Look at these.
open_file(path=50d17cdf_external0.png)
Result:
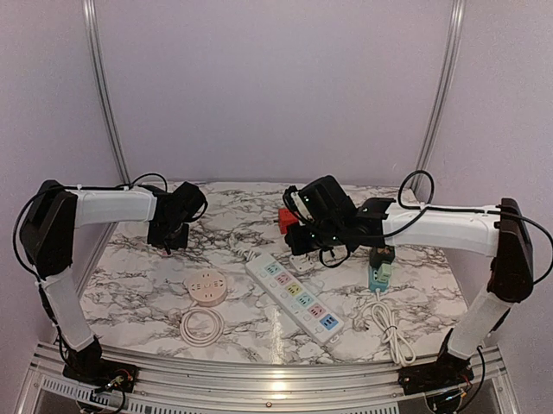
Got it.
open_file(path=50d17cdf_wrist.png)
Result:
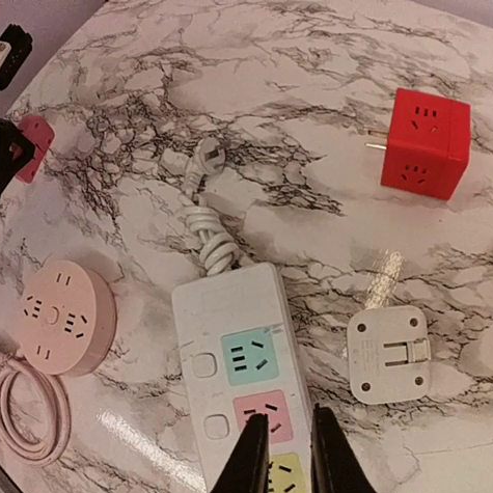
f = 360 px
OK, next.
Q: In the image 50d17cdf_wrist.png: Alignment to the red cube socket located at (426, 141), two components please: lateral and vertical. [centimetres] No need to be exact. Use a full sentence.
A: The planar move that aligns the end effector with the red cube socket located at (426, 141) is 10 cm to the right and 5 cm up.
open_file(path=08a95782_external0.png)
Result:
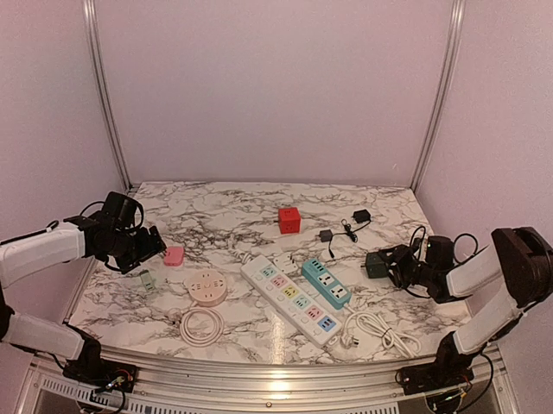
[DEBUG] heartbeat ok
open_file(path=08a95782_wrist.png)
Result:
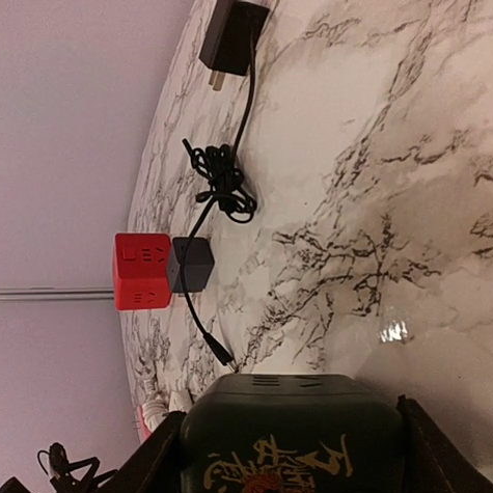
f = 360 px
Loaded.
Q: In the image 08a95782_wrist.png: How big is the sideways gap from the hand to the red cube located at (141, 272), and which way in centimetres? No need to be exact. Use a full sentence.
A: Relative to the jaws, the side-to-side position of the red cube located at (141, 272) is 13 cm to the left.
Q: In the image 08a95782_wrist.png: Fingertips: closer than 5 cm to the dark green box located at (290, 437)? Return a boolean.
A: True
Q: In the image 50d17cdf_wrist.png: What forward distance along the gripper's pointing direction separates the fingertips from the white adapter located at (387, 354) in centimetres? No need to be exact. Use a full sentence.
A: Along the tool axis, the white adapter located at (387, 354) sits beyond the tool tip by 11 cm.
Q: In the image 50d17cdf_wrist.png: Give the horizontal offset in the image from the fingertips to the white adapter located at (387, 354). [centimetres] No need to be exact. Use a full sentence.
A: The side offset from the fingertips to the white adapter located at (387, 354) works out to 7 cm to the right.
